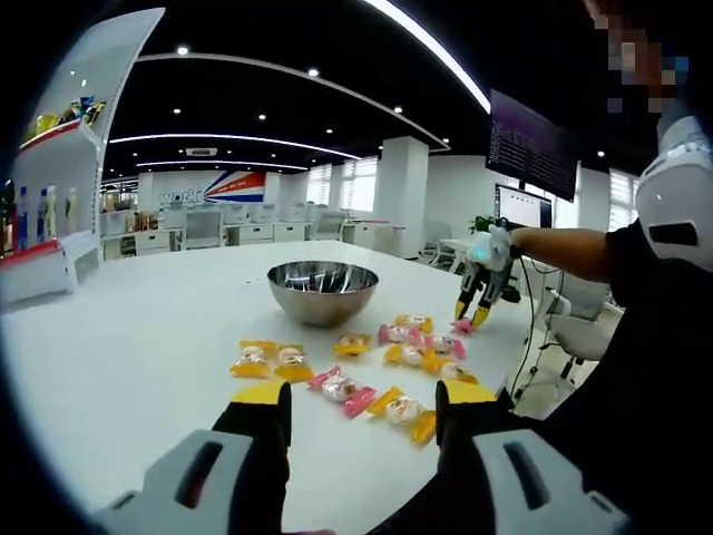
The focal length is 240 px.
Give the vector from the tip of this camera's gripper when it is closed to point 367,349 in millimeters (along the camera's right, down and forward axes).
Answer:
(8, 61, 199)

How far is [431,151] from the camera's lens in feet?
15.472

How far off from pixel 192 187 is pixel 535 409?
8623 millimetres

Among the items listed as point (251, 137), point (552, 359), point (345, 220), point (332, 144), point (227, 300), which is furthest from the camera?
point (332, 144)

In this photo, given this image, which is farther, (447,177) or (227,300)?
(447,177)

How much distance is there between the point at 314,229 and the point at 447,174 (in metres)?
3.597

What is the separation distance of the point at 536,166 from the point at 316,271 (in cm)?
97.3

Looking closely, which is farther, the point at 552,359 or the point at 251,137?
the point at 251,137

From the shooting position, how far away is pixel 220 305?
43.0 cm

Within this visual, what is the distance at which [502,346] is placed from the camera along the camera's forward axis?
37.5cm

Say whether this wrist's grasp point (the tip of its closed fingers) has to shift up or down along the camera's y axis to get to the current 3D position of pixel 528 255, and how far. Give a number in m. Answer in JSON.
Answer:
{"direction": "up", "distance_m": 0.083}

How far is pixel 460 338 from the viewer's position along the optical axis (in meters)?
0.406

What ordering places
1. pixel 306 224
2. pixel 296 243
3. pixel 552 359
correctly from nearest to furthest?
pixel 296 243
pixel 552 359
pixel 306 224

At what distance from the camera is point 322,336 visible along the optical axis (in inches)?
14.99

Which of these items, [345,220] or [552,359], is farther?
[345,220]

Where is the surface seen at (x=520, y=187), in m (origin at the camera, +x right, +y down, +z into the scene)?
(0.747, -0.397, 0.883)

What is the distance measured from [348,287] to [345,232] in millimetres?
2799

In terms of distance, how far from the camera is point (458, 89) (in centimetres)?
231.0

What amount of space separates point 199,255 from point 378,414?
94.5 cm

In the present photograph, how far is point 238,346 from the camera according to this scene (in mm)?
312

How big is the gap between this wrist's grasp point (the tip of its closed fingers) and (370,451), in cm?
13.0

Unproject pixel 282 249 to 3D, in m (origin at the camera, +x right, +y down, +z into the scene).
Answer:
(-0.383, -0.106, 1.064)

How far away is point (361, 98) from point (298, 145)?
2655mm

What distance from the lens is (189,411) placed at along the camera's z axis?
169mm

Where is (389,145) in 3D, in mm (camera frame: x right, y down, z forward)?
(531, -2590, 4328)

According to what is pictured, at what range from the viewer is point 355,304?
0.364m

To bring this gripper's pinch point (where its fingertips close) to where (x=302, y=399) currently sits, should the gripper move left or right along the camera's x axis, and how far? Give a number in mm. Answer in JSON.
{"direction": "left", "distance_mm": 68}
